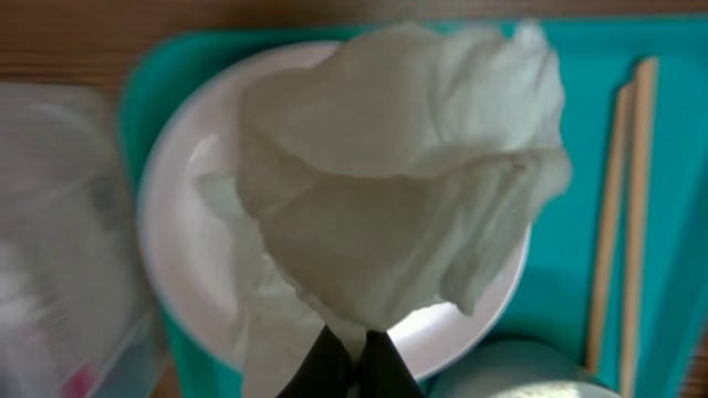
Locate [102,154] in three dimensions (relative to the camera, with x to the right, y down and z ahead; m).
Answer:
(-0.121, -0.022, 0.170)

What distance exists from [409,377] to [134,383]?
18.5 cm

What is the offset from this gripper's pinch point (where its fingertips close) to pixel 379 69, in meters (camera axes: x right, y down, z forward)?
(0.011, -0.087, 0.050)

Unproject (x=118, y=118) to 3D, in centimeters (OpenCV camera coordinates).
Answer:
(-11.1, -3.8, 16.7)

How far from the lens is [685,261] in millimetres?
200

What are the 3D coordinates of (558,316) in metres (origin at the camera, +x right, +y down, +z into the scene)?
(0.121, 0.069, 0.212)

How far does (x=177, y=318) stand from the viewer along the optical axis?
7.39 inches

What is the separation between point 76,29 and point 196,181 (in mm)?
83

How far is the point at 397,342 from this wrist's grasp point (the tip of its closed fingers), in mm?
123

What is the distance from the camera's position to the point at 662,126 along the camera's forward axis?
175 mm

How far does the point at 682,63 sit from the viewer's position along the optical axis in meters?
0.165

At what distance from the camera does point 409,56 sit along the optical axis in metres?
0.145

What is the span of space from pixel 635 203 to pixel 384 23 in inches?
6.16

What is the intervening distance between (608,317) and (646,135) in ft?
0.363

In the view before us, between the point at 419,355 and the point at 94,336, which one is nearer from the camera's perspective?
the point at 94,336

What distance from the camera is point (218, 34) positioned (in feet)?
0.499

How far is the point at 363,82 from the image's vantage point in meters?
0.145

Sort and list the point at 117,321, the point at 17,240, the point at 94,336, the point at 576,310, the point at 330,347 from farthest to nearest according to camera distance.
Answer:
the point at 576,310 → the point at 117,321 → the point at 94,336 → the point at 17,240 → the point at 330,347

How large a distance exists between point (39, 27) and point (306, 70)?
121 millimetres

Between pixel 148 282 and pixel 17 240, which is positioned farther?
pixel 148 282

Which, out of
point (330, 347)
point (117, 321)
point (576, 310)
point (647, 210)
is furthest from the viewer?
point (576, 310)

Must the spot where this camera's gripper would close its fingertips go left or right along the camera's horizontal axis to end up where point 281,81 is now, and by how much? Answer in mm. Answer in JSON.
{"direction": "left", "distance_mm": 31}

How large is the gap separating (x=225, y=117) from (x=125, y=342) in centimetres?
12.1

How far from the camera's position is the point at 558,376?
18.1cm

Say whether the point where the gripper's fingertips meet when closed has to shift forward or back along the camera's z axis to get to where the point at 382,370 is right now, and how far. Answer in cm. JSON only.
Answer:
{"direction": "back", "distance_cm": 3.3}

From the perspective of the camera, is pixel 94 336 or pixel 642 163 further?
pixel 642 163

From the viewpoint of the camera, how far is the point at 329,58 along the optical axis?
0.151 m
